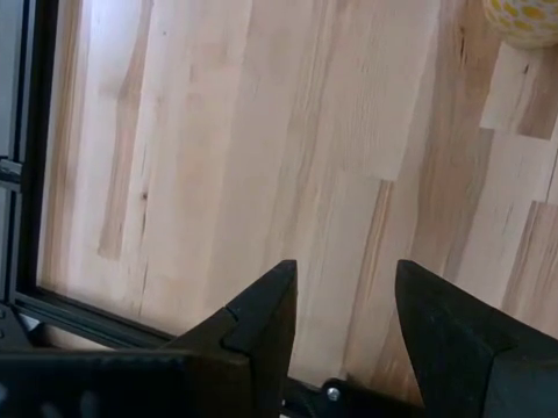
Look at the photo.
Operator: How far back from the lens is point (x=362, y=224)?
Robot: 10.7 in
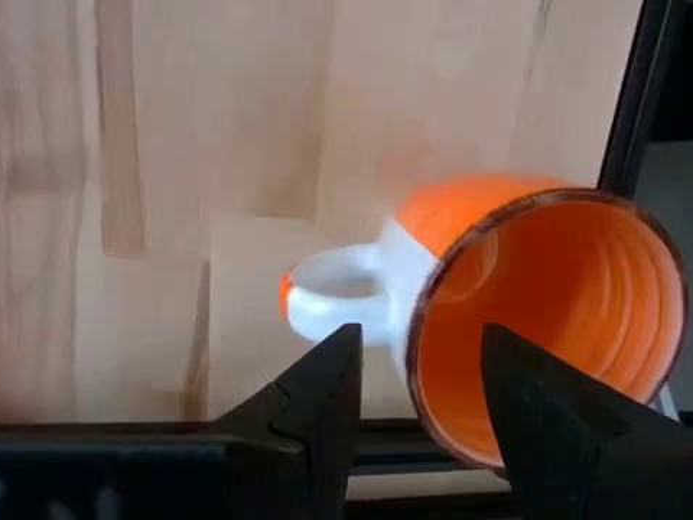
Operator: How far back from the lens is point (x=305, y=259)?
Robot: 8.7 in
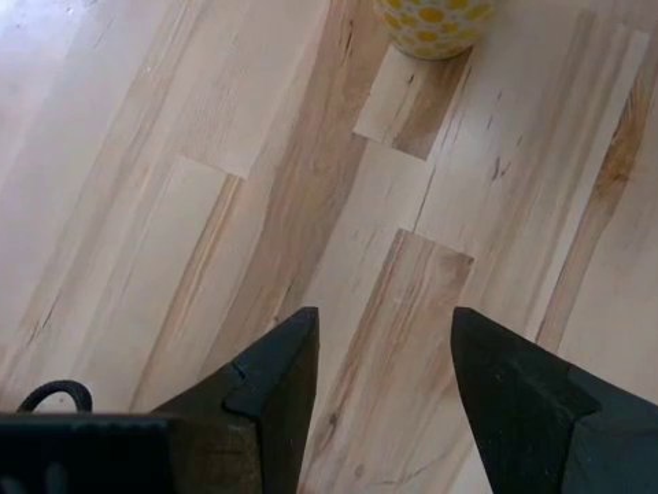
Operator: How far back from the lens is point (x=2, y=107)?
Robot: 10.8 in
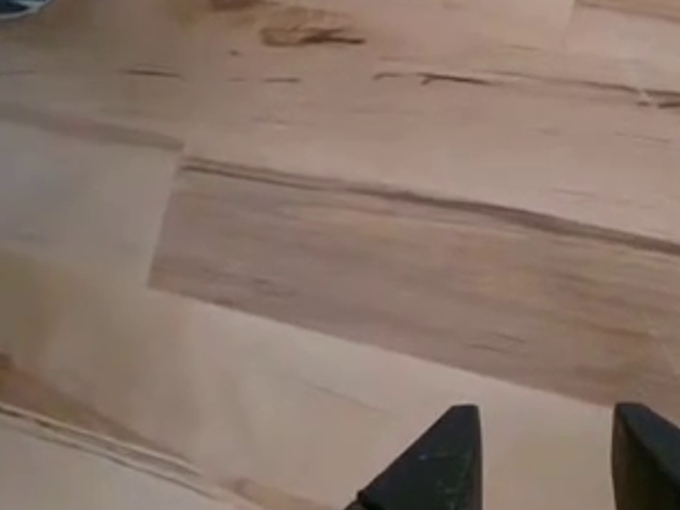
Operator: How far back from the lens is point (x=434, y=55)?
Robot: 8.1 in
